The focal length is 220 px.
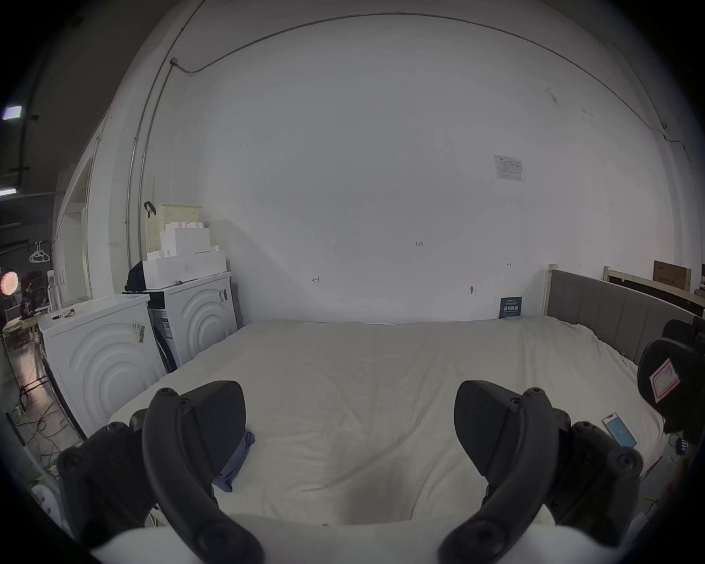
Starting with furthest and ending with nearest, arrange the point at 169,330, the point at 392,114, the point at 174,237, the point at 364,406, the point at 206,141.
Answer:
1. the point at 206,141
2. the point at 392,114
3. the point at 174,237
4. the point at 169,330
5. the point at 364,406

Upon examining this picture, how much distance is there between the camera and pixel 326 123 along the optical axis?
1172mm

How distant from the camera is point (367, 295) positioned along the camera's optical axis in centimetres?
131.8

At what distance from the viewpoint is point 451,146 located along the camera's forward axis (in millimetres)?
1089

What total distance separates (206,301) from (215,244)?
1.881 feet

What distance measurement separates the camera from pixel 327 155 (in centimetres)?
121.4

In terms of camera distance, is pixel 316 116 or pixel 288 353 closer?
pixel 288 353

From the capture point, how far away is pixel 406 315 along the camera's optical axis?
4.266ft

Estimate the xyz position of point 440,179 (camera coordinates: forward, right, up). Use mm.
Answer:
(1144, 527, 621)

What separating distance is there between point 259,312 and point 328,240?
71.5cm

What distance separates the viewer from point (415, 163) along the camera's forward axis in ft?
3.768

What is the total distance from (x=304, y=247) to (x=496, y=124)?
62.13 inches

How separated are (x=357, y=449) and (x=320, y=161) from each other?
4.704ft

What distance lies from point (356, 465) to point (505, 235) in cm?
141.5

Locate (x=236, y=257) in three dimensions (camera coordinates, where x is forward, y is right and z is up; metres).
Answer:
(1.419, -0.837, 0.183)

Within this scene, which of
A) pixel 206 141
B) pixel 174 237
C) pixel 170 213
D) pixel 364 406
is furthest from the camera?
pixel 206 141

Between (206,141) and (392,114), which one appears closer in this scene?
(392,114)

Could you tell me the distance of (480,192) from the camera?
1.116 m

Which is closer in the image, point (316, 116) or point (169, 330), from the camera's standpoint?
point (169, 330)

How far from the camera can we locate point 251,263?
1408mm

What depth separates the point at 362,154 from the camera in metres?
1.183

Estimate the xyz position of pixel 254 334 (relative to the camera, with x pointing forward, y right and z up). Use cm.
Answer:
(110.6, -54.6, -29.0)

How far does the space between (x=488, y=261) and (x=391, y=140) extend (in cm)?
96.0
